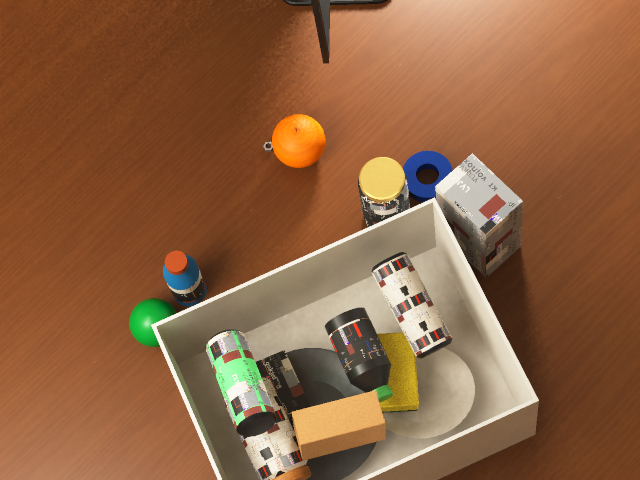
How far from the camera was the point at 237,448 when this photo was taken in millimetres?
2358

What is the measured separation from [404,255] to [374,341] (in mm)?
121

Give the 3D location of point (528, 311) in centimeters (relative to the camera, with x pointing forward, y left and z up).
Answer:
(239.3, -28.3, -9.7)

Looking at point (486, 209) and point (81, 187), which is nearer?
point (486, 209)

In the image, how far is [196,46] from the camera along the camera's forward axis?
2.579 meters

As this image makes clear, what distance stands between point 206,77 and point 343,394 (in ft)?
1.711

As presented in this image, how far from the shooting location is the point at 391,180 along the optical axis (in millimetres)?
2332

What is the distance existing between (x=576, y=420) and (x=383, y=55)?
23.69 inches

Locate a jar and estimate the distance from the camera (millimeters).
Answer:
[382,190], 2328 millimeters

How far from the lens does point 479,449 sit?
2.271 meters

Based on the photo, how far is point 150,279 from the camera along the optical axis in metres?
2.457

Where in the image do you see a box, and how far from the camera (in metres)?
(339,425), 2.200 metres

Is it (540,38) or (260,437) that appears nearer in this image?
(260,437)

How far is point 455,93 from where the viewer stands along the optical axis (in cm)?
251.6

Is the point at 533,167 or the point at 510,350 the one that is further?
the point at 533,167

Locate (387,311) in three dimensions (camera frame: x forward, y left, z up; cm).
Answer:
(240.7, -9.2, -9.8)

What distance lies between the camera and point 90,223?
249.5 centimetres

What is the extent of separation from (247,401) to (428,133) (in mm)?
529

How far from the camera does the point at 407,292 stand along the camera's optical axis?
7.467ft
